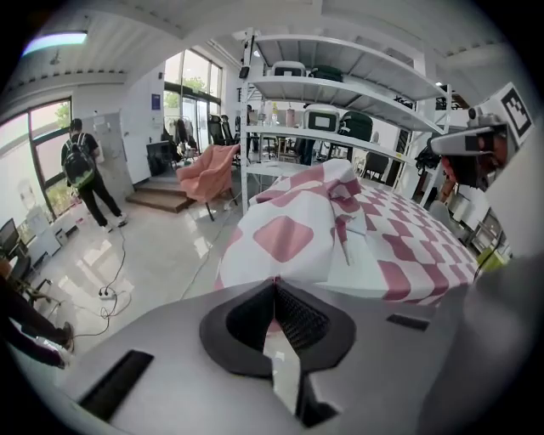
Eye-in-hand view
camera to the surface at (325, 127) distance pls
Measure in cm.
Approximately 91.2 centimeters
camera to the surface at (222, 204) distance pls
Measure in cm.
Approximately 188.8 centimeters
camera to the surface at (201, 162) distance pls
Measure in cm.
Approximately 165.7 centimeters
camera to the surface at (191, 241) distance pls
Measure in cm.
Approximately 119.3 centimeters
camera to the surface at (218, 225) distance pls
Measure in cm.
Approximately 145.5 centimeters
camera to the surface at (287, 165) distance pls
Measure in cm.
Approximately 143.6 centimeters
